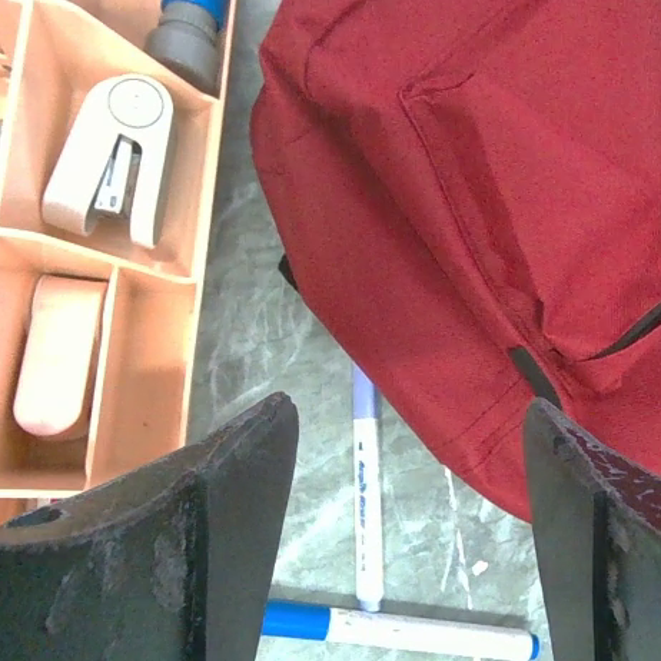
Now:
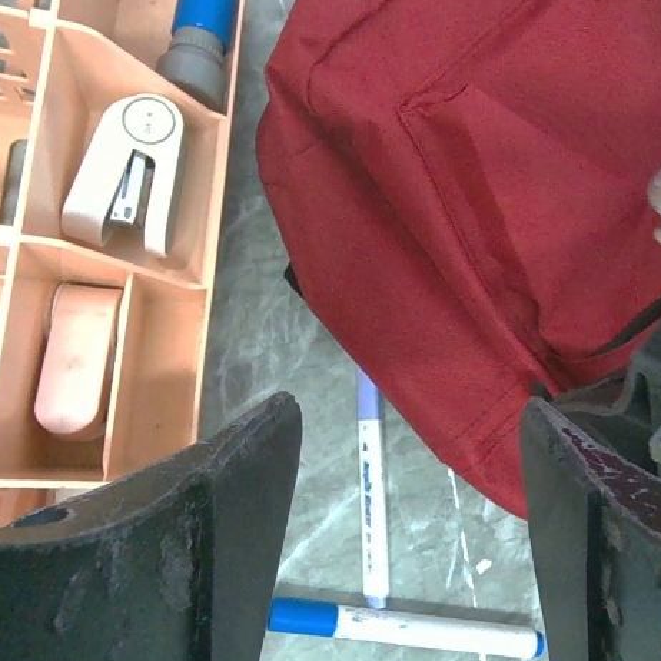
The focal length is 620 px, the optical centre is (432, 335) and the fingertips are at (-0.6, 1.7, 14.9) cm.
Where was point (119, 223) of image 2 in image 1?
[104, 213]
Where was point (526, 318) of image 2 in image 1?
[529, 316]
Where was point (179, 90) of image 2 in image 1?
[168, 71]
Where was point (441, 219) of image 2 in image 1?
[443, 211]
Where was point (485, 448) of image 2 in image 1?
[486, 448]
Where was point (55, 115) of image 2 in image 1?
[34, 95]
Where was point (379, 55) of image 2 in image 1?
[381, 37]
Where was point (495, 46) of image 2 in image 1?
[503, 29]
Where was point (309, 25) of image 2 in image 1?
[307, 3]
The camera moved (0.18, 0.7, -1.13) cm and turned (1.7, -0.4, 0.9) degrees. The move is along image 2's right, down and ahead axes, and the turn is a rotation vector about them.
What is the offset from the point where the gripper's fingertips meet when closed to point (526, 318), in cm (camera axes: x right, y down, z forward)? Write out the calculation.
Match in image 1: (529, 316)
Lens distortion: small
Without the rotation = (529, 316) rotated by (-1.7, 0.4, -0.9) degrees = (533, 333)
Shift in y = 333 - 318 = 15 px
Pixels from centre = 333 - 335 = -2 px
Depth = (focal length · move down - pixels from centre · move ahead) / shift = (620 · 0.7 - (-2) · (-1.13)) / 15 = (434 - 2.26) / 15 = 431.74 / 15 = 28.8 cm
Right of the camera = (x - centre x) · depth / focal length = (526 - 432) · 28.8 / 620 = 4.4 cm
Down from the camera = (y - centre y) · depth / focal length = (318 - 335) · 28.8 / 620 = -0.8 cm
From the fingertips = (right, down, depth) - fingertips = (4.4, -0.8, 28.8) - (-0.6, 1.7, 14.9) = (5.0, -2.5, 13.9) cm
If I closed now, would that point be between the fingertips? no
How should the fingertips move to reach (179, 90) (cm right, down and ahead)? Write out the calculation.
Match in image 1: (168, 71)
Lens distortion: small
Without the rotation = (168, 71) rotated by (-1.7, 0.4, -0.9) degrees = (172, 97)
Shift in x = 172 - 179 = -7 px, too small to triangulate
Depth ≈ 26.0 cm
Right of the camera ≈ -10.7 cm
Down from the camera ≈ -10.4 cm
From the fingertips = (right, down, depth) - fingertips = (-10.7, -10.4, 26.0) - (-0.6, 1.7, 14.9) = (-10.1, -12.1, 11.1) cm
If I closed now, would that point be between the fingertips? no
